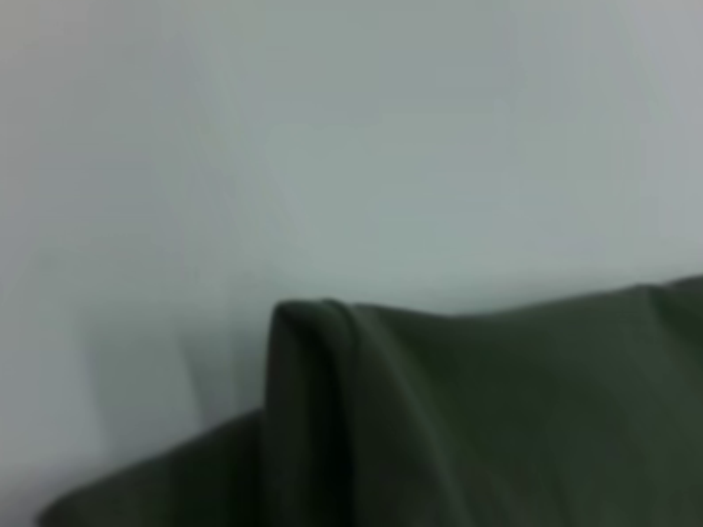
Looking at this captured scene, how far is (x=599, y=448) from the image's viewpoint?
0.274 meters

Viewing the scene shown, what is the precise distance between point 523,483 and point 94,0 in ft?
0.523

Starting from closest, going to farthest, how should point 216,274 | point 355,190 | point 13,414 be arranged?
point 13,414 → point 216,274 → point 355,190

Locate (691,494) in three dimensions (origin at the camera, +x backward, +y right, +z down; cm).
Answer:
(-28.6, 8.7, 6.0)

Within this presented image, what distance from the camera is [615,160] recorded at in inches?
15.32

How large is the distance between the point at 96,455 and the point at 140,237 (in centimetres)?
5.7

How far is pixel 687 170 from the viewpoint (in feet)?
1.367

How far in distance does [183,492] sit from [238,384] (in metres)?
0.033

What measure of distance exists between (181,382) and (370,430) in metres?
0.041

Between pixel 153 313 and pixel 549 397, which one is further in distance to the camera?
pixel 549 397

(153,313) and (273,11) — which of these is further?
(273,11)

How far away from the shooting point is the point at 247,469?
0.720 feet

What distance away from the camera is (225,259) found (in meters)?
0.253

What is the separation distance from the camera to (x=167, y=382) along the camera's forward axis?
0.223 metres

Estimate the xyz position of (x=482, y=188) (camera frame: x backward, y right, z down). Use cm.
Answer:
(-33.1, 3.9, -2.2)

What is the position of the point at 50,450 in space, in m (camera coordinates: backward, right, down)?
(-0.199, -0.057, 0.035)

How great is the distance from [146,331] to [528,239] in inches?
5.62

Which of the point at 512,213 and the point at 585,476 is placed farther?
the point at 512,213

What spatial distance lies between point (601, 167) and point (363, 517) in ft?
0.669

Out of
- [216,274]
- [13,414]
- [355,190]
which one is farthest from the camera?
[355,190]

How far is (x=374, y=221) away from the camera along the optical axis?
0.292 meters

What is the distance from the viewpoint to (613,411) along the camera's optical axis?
0.285m

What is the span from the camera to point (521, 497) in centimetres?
25.1
